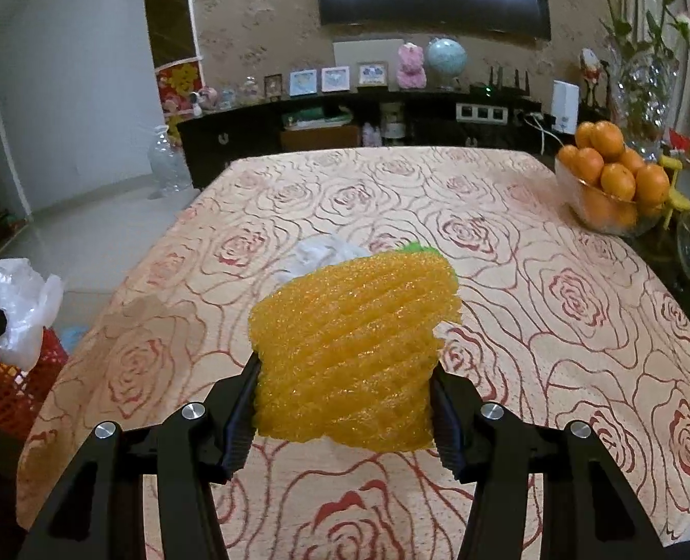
At what distance from the camera does the point at column 85, row 198 appear (meters)?
Answer:
Approximately 1.99 meters.
State how much farther from the camera the point at column 208, row 63 is than the point at column 198, row 447. Measure in meters.
Answer:
1.34 meters behind.
i need the depth for the point at column 468, row 352
Measure in meters.
Answer:
I'd estimate 0.21 meters.
What's the z-distance of the point at column 429, row 454 from the camera (meters)?
Answer:
That's 0.16 meters.
Looking at this photo, what's the depth of the point at column 342, row 44 (meters)?
Answer:
It's 1.32 meters away.
How far away from the viewer does the point at column 155, row 146 sit (meters)?
Answer:
About 1.54 meters from the camera.
